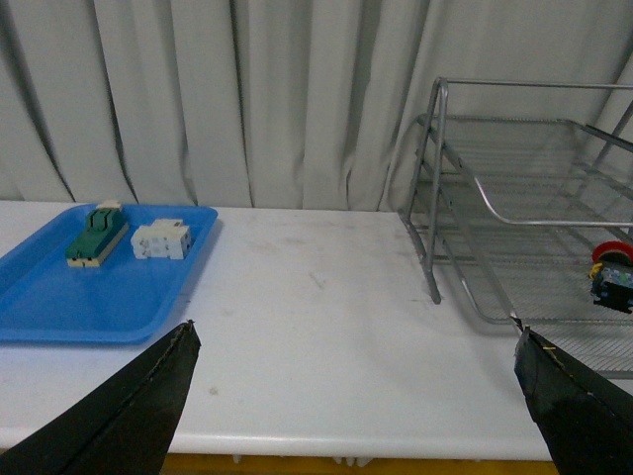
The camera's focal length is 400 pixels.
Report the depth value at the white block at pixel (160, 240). 56.6cm
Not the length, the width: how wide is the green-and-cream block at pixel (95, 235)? 5.5cm
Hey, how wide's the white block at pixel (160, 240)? 8.4cm
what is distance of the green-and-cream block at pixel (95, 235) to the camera 58.0cm
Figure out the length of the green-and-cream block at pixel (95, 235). 11.4cm
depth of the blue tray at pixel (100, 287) 52.9cm
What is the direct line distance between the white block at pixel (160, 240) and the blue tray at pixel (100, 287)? 10.0cm
